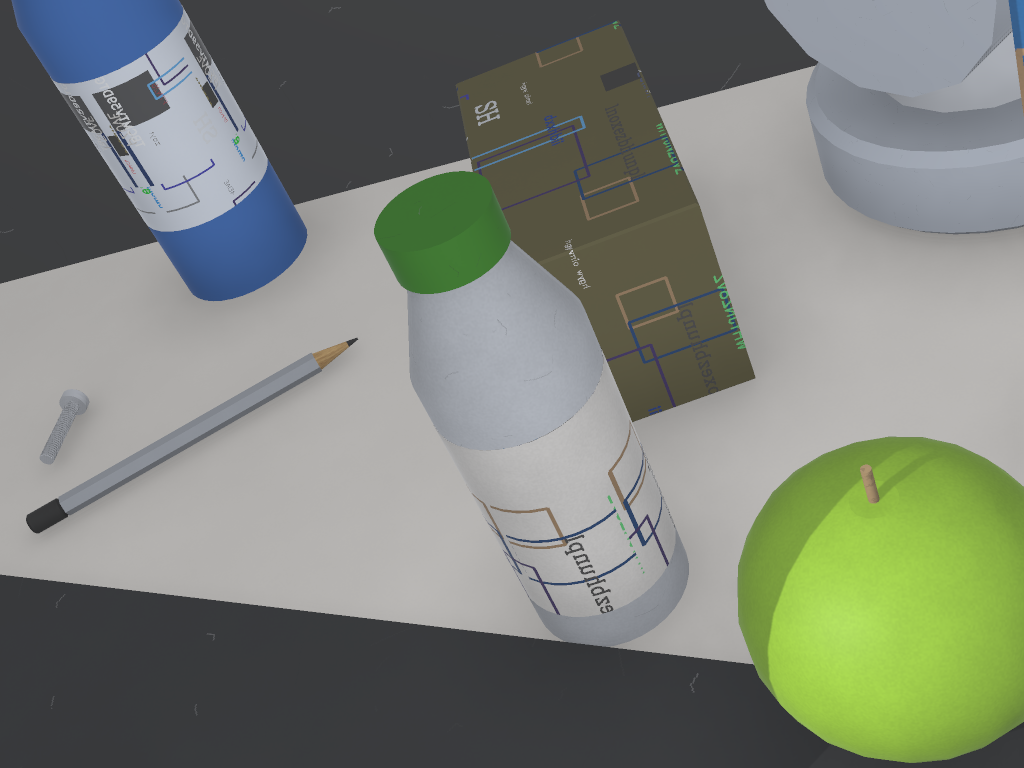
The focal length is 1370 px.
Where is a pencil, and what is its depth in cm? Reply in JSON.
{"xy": [182, 438], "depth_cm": 53.1}
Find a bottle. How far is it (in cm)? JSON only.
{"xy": [531, 416], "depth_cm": 33.6}
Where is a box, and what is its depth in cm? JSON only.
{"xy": [608, 213], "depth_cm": 41.9}
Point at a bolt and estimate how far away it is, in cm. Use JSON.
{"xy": [70, 408], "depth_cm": 57.2}
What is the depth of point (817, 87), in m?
0.500
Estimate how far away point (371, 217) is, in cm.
61.4
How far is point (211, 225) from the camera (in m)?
0.580
